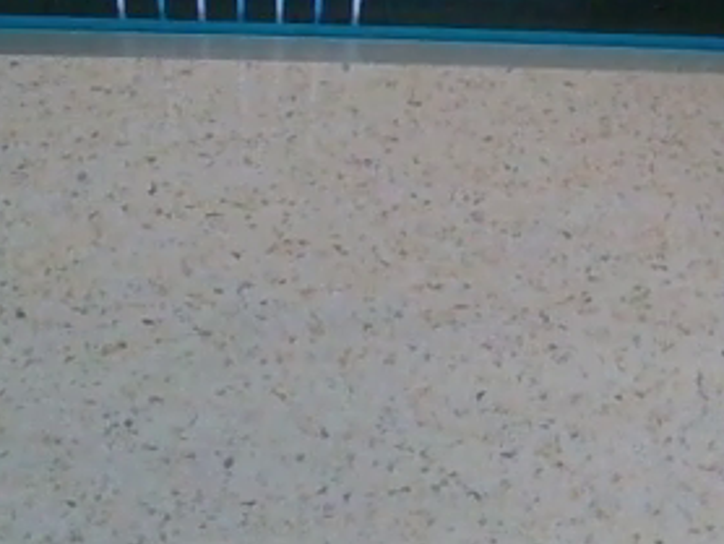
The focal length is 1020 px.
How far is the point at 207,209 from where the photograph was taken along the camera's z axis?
0.410m

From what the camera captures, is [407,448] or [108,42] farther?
[108,42]

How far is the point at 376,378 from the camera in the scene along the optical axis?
0.365 meters

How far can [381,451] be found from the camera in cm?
34.6

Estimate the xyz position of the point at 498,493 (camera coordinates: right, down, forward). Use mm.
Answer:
(47, 75, 339)

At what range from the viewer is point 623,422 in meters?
0.361

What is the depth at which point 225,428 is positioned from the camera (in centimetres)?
34.8

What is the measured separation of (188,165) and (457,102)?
12.4cm

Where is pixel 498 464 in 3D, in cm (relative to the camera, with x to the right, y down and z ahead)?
(4.8, 6.7, 34.6)

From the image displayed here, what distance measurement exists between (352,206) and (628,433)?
0.470 feet

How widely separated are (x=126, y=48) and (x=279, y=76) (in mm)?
73

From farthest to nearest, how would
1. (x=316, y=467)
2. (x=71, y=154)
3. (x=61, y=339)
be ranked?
(x=71, y=154)
(x=61, y=339)
(x=316, y=467)

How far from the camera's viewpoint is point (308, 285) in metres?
0.390

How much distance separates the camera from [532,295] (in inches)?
15.56

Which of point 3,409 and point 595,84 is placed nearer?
point 3,409

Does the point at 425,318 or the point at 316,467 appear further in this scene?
the point at 425,318

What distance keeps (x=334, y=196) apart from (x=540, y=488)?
5.89 inches

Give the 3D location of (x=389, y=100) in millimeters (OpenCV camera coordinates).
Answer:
(13, -76, 460)

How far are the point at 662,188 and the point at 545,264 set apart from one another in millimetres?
74

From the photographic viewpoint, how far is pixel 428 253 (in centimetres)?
40.5

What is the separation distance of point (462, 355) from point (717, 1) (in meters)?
0.265

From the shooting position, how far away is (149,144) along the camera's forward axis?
0.430 metres

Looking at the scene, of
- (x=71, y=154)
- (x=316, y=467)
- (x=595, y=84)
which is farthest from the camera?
(x=595, y=84)
